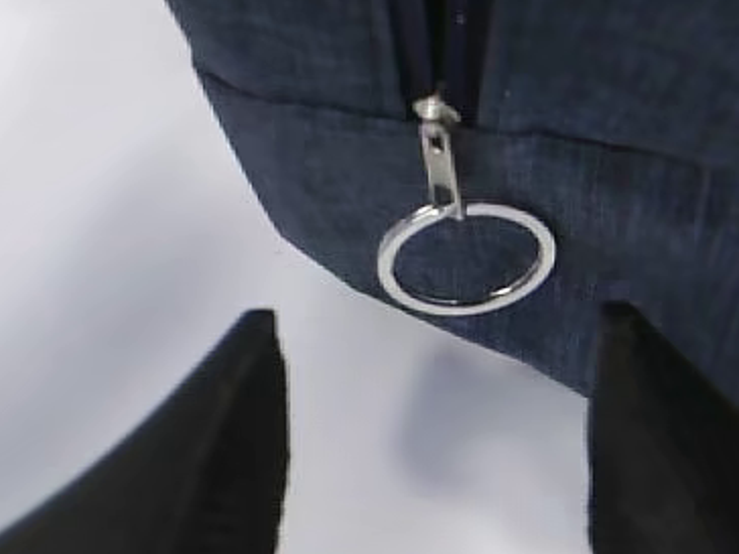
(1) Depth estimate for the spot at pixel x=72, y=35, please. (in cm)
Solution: About 31.2 cm.
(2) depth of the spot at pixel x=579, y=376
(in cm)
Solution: Around 19.8 cm.
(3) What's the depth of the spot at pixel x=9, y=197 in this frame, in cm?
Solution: It's roughly 28.8 cm from the lens.
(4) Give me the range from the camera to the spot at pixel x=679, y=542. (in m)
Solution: Around 0.083 m.
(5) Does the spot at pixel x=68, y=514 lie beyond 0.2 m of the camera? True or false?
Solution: false
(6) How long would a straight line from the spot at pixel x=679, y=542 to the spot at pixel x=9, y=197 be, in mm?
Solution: It's about 244 mm.
